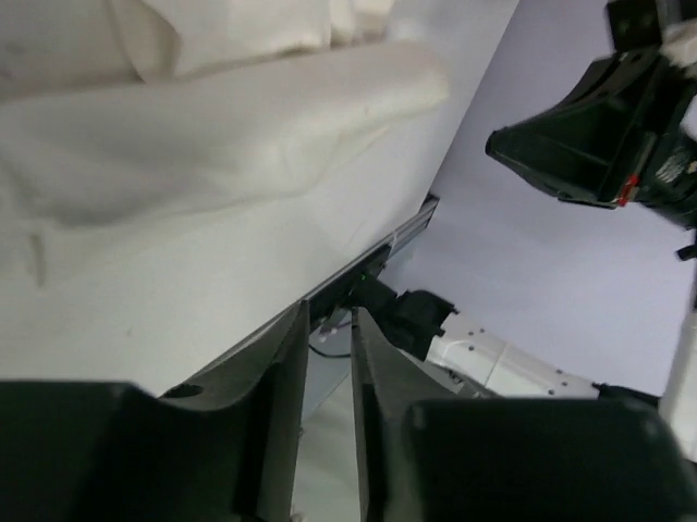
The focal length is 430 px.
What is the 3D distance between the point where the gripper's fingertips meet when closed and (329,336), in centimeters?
56.7

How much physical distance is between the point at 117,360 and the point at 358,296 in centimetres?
36.0

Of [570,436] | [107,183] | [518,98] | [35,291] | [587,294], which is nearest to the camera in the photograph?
[570,436]

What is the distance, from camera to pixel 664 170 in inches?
11.13

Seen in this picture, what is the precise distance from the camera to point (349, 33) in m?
0.265

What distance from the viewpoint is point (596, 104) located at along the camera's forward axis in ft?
0.878

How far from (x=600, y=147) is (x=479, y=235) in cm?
53.4

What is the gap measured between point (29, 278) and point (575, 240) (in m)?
0.736

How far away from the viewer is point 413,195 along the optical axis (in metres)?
0.652

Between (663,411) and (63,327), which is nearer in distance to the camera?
(63,327)

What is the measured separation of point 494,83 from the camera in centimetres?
67.3

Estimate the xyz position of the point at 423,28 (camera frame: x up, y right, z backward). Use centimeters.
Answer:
(20.4, 6.6, -36.7)

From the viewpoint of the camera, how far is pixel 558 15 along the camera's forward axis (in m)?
0.593

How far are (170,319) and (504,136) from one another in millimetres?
260

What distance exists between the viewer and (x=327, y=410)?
1301 mm

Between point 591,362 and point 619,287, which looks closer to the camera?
point 619,287

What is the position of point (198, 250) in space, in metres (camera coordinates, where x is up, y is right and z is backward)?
(0.009, -0.100, -0.288)

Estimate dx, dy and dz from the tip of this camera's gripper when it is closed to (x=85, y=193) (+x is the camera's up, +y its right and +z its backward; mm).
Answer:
(45, -93, -11)

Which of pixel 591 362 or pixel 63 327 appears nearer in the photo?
pixel 63 327

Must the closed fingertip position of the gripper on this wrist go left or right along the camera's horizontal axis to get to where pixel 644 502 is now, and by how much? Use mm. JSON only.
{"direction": "right", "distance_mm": 26}

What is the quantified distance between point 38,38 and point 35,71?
0.011 m

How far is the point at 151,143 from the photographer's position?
0.526 feet

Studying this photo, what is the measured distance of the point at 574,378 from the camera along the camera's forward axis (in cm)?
50.4

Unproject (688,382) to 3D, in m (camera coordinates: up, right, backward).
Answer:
(-0.106, 0.306, -0.377)

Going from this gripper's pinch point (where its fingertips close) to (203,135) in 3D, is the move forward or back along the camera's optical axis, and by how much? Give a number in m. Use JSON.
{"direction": "forward", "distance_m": 0.024}

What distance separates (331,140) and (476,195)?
0.598 meters

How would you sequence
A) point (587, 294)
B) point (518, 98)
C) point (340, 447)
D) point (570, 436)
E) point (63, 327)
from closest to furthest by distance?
point (570, 436) → point (63, 327) → point (518, 98) → point (587, 294) → point (340, 447)
